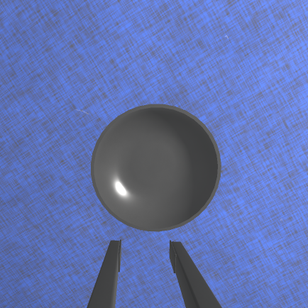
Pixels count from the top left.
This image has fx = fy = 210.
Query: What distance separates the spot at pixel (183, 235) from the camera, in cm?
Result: 23.8
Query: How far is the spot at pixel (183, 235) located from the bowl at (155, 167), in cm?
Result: 8.3
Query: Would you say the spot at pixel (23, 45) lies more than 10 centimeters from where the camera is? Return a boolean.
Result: True
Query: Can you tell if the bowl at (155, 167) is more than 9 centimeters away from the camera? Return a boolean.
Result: True
